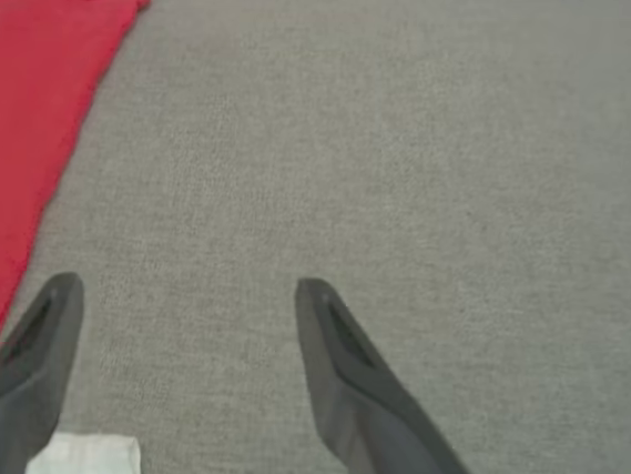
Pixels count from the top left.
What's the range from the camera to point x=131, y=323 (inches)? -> Roughly 8 inches from the viewpoint.
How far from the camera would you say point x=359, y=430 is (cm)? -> I'd estimate 8 centimetres.
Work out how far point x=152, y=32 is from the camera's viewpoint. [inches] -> Approximately 13 inches.
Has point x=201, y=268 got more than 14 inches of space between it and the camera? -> No.
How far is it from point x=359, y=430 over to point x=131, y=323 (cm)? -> Estimated: 14 centimetres.
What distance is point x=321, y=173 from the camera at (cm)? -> 26 centimetres.
